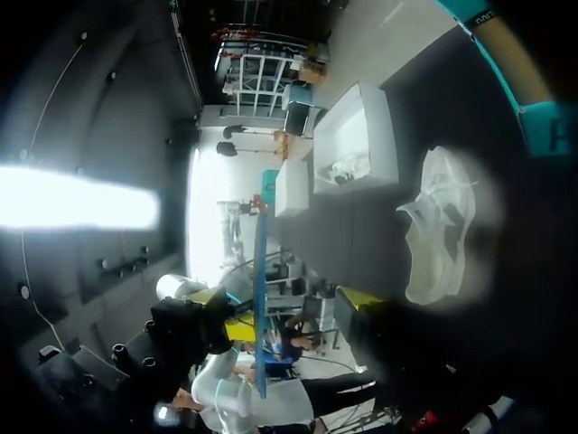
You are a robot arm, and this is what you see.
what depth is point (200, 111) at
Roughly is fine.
Approx. 14 feet.
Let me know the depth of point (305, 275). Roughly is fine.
Approx. 9 feet.
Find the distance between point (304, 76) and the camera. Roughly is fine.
Approx. 8 feet.
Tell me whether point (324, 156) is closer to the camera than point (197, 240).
Yes.
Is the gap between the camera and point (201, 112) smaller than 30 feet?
Yes.
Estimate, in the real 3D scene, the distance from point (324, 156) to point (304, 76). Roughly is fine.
Approx. 9 feet.
